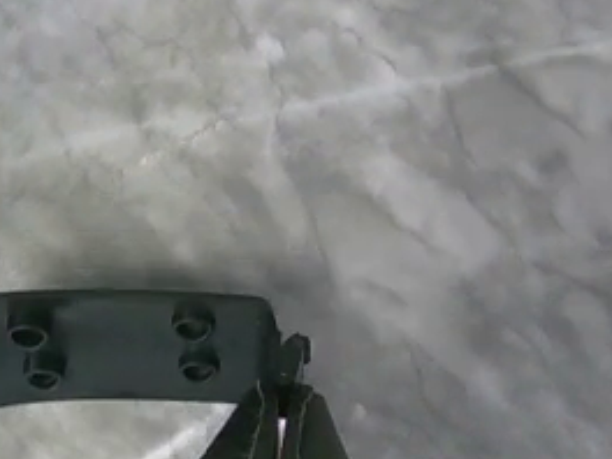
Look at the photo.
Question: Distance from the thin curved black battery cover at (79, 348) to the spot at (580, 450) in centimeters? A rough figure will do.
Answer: I'd say 9 cm.

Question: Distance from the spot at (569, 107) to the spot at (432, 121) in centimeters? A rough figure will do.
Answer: I'd say 2 cm.

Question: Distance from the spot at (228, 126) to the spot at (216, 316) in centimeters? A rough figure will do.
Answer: I'd say 3 cm.

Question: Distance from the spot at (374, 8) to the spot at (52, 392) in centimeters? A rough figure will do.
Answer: I'd say 8 cm.

